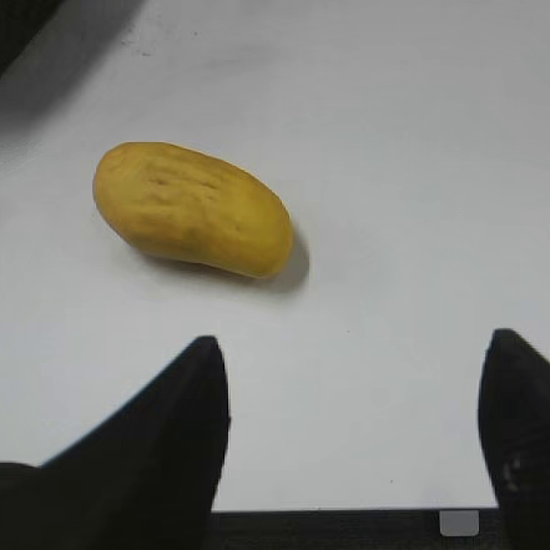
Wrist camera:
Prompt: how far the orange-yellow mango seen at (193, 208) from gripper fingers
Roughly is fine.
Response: 0.21 m

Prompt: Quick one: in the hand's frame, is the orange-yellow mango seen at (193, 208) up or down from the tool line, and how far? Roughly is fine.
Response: 0.03 m down

